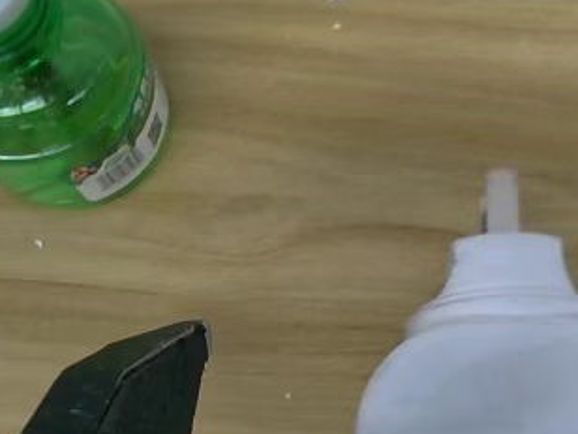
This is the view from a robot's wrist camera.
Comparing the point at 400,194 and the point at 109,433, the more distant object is the point at 400,194.
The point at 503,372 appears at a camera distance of 10.1 cm.
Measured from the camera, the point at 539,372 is 10.0 cm away.
